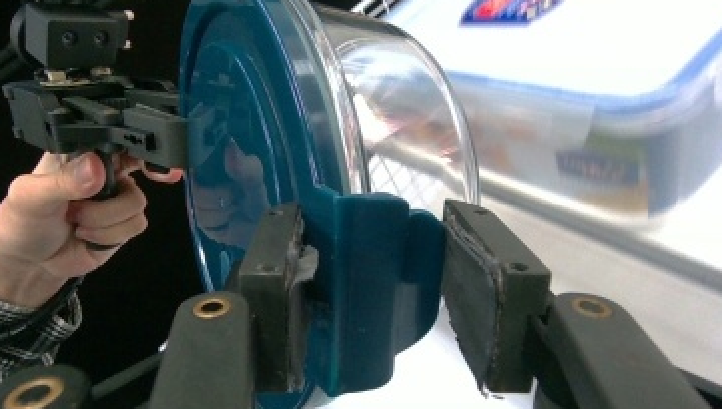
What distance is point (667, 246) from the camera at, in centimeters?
Its depth is about 36.4 cm.

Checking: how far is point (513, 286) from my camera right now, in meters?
The depth is 0.073 m.

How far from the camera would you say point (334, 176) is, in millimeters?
It's 93 mm away.

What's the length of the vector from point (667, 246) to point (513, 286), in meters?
approx 0.367 m

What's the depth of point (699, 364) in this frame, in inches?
Roughly 11.8 in.

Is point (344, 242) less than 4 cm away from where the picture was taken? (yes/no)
No.

